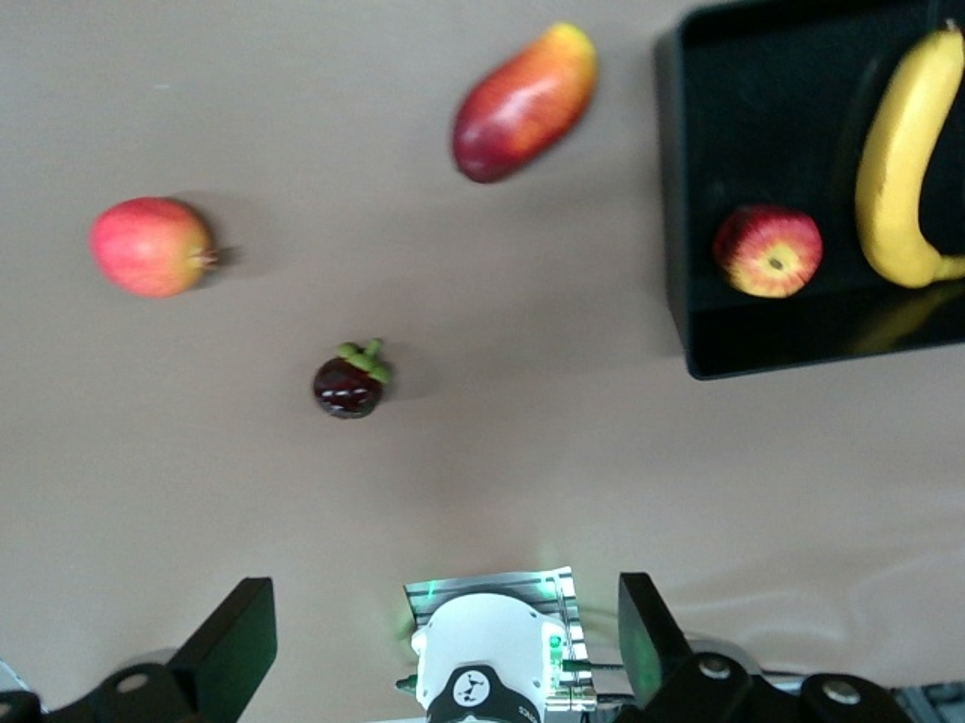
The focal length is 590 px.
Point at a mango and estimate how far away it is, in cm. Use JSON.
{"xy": [523, 104], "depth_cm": 38.3}
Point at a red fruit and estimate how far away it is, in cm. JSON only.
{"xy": [151, 244], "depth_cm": 42.9}
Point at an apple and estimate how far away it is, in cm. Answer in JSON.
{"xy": [771, 250], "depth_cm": 41.9}
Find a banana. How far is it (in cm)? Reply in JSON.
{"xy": [900, 167], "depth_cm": 41.4}
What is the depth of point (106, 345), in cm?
54.4
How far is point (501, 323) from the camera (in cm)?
51.9
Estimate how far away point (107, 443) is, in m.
0.599
